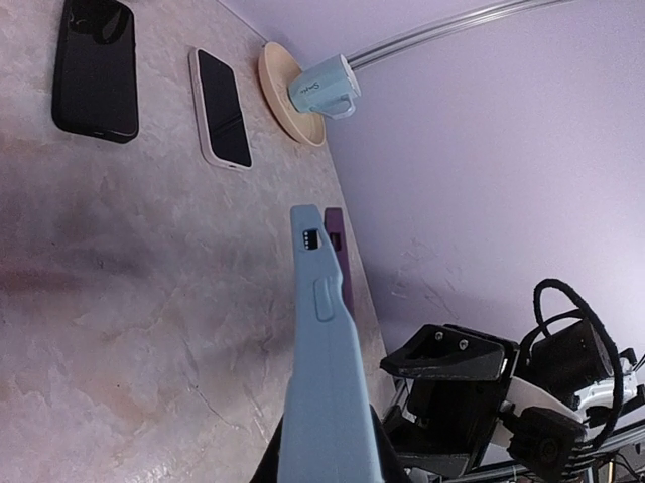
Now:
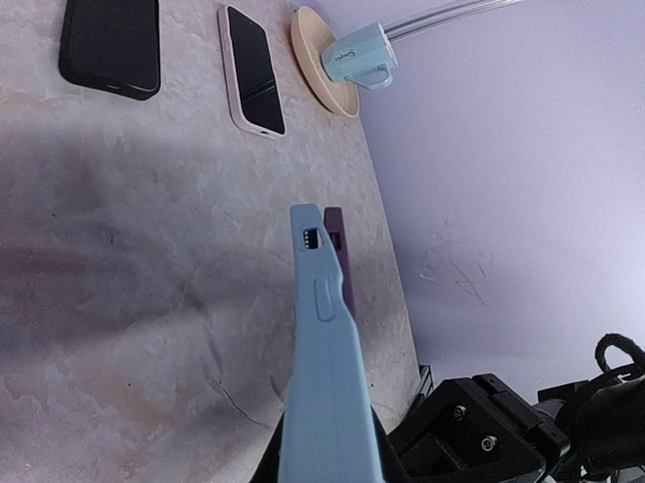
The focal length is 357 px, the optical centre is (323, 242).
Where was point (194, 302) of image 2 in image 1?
[172, 317]
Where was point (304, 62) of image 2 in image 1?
[271, 97]
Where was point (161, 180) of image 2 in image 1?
[142, 213]
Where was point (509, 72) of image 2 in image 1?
[470, 94]
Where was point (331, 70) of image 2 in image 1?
[297, 102]
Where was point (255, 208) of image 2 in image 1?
[225, 235]
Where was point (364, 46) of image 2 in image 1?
[327, 78]
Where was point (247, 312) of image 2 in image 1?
[219, 327]
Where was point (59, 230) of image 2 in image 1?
[58, 256]
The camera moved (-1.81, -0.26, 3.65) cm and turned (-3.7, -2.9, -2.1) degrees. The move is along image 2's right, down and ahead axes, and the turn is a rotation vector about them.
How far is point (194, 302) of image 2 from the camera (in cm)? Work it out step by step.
Match in image 1: (172, 317)
Lens distortion: too large to triangulate
Estimated depth ≈ 21.6 cm
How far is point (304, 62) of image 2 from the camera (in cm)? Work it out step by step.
Match in image 1: (271, 97)
Lens distortion: too large to triangulate
Estimated depth ≈ 44.0 cm
